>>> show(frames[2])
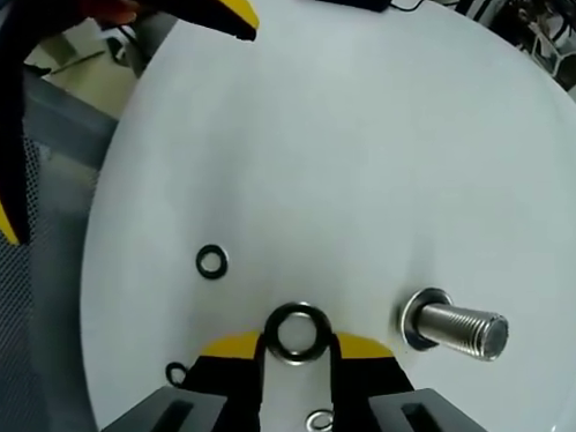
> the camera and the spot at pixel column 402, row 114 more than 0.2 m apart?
No.
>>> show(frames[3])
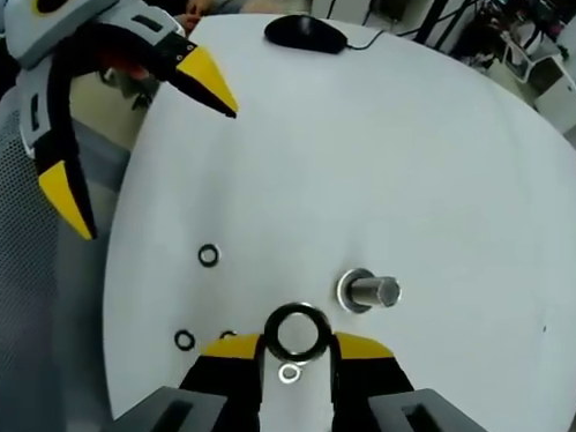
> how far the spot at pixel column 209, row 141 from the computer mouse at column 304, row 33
0.197 m.
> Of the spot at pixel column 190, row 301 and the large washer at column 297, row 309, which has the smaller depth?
The large washer at column 297, row 309.
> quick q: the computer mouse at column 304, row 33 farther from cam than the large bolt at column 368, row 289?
Yes.
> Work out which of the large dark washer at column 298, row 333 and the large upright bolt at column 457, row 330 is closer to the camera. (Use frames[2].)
The large upright bolt.
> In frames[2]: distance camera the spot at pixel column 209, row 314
0.124 m.
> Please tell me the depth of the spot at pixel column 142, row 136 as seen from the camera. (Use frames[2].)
0.151 m.
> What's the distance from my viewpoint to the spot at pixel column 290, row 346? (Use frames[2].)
0.120 m.
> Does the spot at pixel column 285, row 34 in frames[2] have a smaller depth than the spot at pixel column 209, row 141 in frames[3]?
Yes.
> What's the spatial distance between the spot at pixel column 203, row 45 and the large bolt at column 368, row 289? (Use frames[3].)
0.356 m.
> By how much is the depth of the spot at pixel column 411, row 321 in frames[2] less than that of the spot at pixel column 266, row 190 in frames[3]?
0.107 m.
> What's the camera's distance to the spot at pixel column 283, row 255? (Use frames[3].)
0.199 m.
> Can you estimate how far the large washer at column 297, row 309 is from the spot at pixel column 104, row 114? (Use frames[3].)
1.316 m.
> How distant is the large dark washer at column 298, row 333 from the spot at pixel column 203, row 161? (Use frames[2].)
0.116 m.
